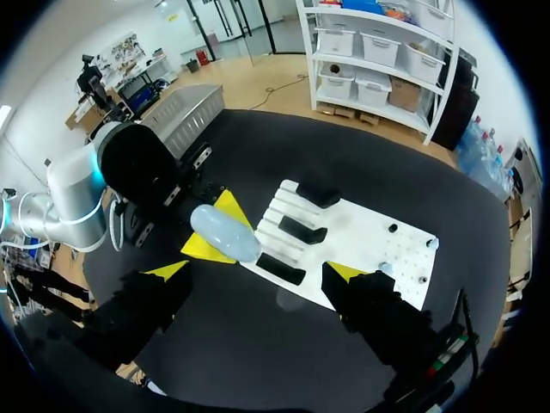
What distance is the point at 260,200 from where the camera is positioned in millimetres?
303

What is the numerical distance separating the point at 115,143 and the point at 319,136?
34.6 cm

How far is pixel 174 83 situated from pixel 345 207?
165.34 inches

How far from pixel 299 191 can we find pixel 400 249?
0.182 meters

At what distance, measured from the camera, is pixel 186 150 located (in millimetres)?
420

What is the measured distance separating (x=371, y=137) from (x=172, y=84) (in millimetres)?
4053

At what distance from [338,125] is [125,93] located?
11.879ft

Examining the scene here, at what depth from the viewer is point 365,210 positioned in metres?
0.248

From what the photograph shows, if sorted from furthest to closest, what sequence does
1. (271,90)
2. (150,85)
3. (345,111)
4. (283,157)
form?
(150,85) → (271,90) → (345,111) → (283,157)

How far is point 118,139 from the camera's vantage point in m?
0.111

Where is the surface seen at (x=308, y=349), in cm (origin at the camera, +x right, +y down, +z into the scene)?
(6.0, 20.2, 17.9)

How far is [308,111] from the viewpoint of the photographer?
1.529 m

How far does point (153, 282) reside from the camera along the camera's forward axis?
64mm

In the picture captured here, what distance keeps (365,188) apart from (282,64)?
111.04 inches

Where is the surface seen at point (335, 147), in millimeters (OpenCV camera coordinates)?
(139, -103, 324)

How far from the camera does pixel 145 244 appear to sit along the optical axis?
313mm

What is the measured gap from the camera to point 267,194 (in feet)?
1.005

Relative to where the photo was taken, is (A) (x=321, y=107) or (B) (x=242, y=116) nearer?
(B) (x=242, y=116)

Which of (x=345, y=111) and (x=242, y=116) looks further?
(x=345, y=111)

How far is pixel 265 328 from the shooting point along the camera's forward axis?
20.7 centimetres

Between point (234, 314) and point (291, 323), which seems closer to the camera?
point (291, 323)

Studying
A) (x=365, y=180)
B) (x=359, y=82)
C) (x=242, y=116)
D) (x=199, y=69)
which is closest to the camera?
(x=365, y=180)

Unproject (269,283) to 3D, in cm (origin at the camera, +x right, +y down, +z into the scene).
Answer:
(0.8, 11.7, 23.8)
